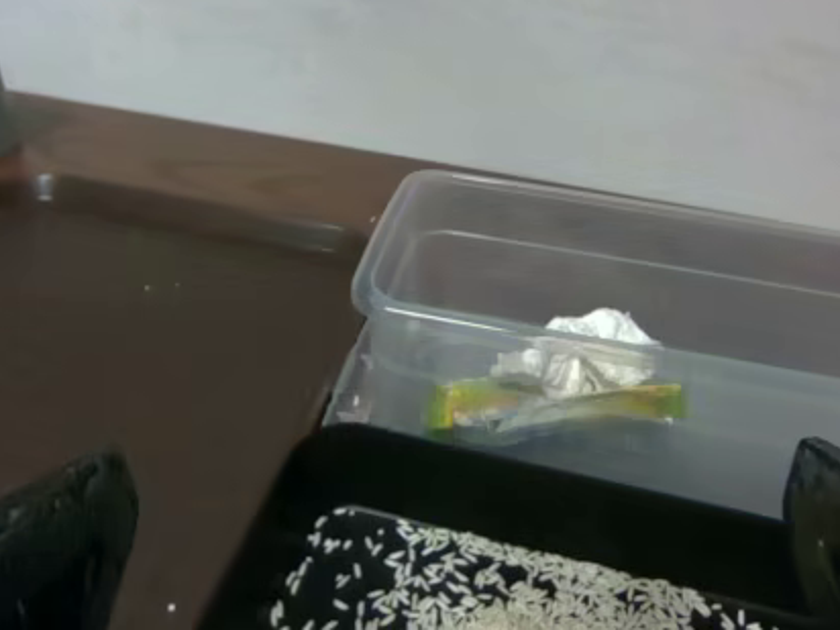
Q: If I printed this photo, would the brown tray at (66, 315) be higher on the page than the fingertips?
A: yes
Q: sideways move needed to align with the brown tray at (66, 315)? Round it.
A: left: 22 cm
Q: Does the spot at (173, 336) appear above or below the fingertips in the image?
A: above
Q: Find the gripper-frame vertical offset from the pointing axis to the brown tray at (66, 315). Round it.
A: down: 11 cm
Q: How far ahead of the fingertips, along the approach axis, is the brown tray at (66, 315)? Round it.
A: 25 cm
